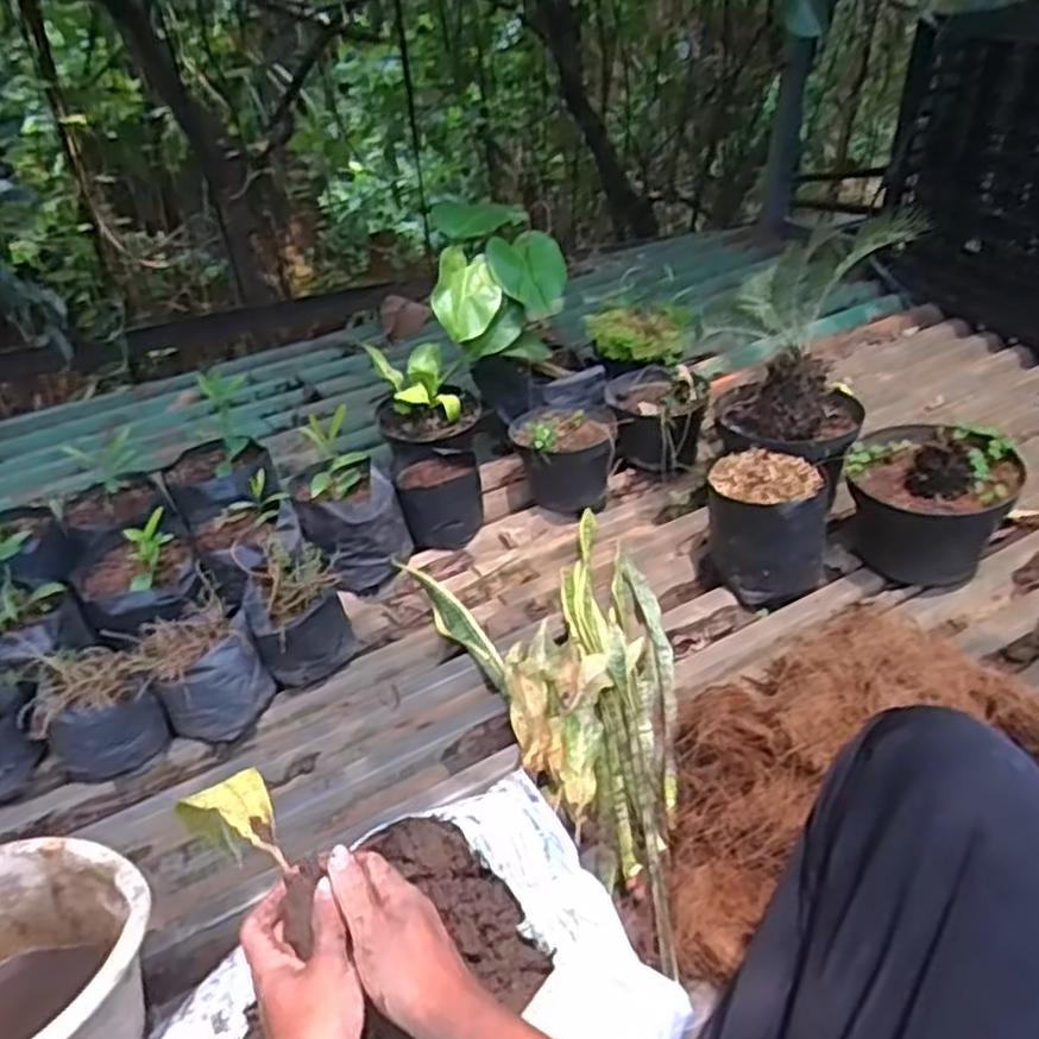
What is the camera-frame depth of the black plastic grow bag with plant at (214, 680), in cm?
106.1
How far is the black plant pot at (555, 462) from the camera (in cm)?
139.0
